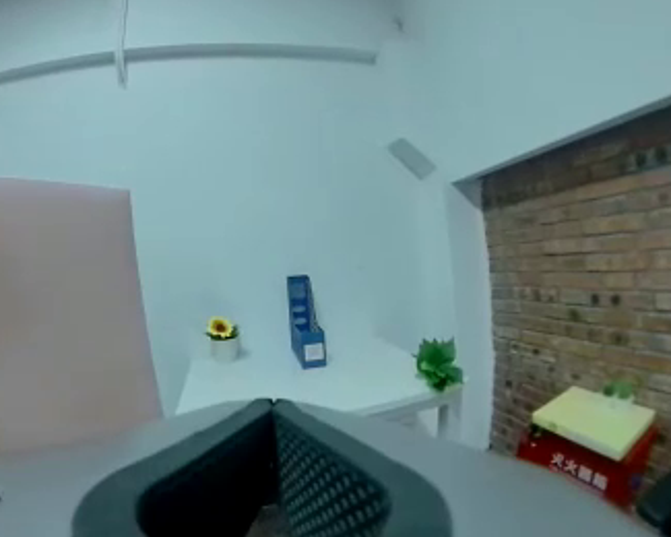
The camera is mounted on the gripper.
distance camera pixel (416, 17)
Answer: Somewhere near 1320 millimeters.
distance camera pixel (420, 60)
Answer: Somewhere near 1370 millimeters.
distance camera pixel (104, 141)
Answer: Somewhere near 1020 millimeters.
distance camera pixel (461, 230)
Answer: Somewhere near 1395 millimeters.
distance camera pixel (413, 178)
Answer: Somewhere near 1496 millimeters.
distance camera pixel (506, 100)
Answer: Somewhere near 1024 millimeters.
